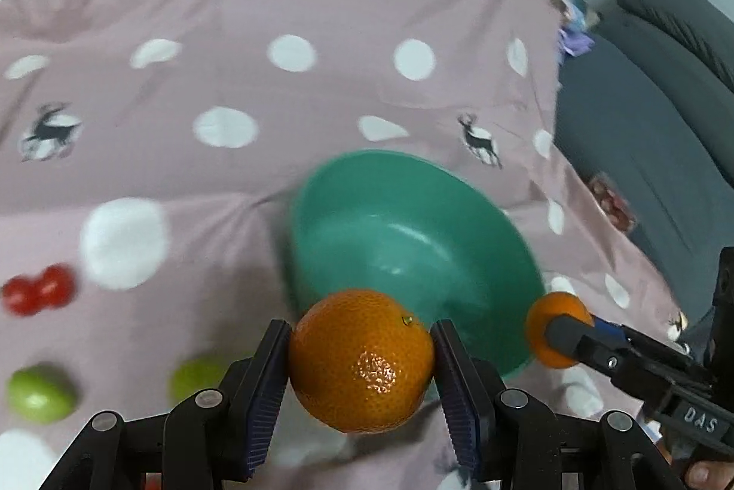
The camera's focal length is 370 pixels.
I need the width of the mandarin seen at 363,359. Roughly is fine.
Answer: 4 cm
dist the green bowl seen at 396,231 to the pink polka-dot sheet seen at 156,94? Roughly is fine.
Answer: 31 cm
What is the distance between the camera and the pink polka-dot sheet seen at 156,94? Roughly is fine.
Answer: 35 cm
